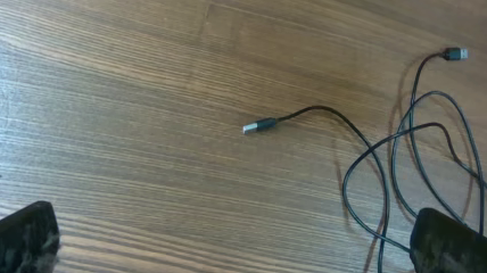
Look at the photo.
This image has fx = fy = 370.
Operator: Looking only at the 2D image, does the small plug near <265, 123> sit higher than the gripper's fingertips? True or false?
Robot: True.
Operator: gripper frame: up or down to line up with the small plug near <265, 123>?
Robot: You'd move down.
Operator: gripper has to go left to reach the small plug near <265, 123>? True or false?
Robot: false
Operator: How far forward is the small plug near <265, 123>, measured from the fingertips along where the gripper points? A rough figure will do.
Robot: Still 24 centimeters.
